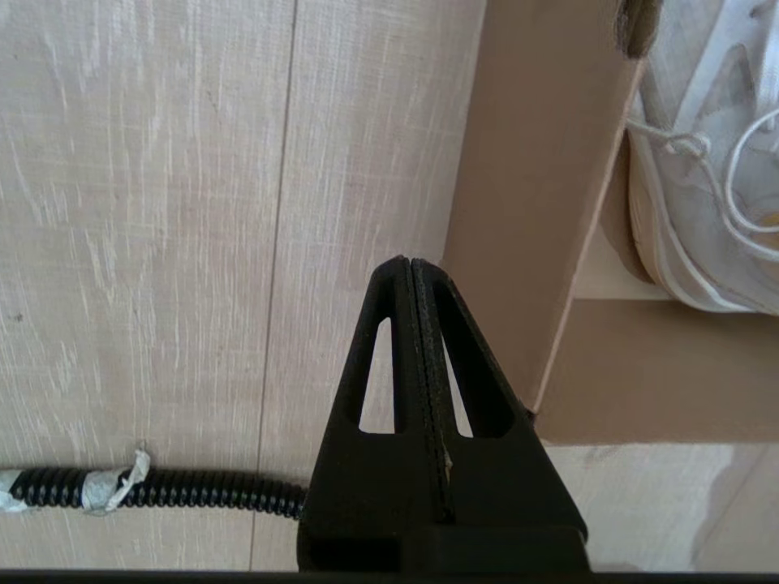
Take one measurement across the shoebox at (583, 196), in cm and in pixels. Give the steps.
Real size ≈ 19.0 cm
Endpoints: (481, 40), (741, 440)
Size in pixels = √((741 - 481)² + (440 - 40)²) = 477 px
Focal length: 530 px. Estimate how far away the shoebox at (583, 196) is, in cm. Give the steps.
Distance = focal length · real size / size in pixels = 530 · 19.0 / 477 = 21.1 cm
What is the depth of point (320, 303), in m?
0.283
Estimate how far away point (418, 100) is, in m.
0.240
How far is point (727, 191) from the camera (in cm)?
21.2
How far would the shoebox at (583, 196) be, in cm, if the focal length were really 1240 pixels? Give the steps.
Distance = focal length · real size / size in pixels = 1240 · 19.0 / 477 = 49.4 cm
